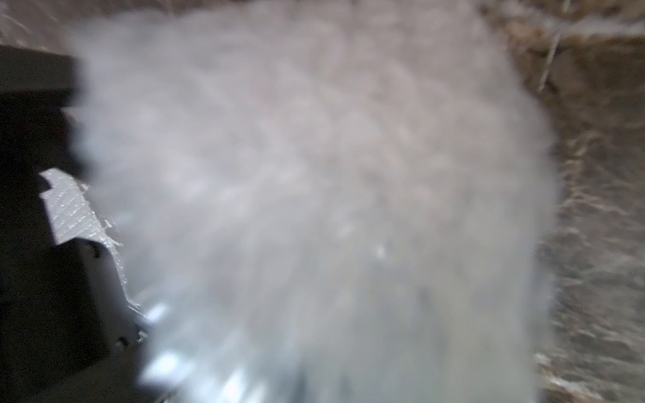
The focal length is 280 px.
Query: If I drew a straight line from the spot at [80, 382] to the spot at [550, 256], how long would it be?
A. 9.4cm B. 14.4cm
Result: B. 14.4cm
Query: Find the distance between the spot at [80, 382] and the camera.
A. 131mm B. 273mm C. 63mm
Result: C. 63mm
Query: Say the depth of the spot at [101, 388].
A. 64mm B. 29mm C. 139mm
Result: A. 64mm
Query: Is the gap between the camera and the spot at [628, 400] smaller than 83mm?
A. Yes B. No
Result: B. No
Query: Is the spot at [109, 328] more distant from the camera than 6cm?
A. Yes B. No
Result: A. Yes
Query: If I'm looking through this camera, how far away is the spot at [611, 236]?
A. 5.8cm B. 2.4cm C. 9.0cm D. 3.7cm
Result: C. 9.0cm
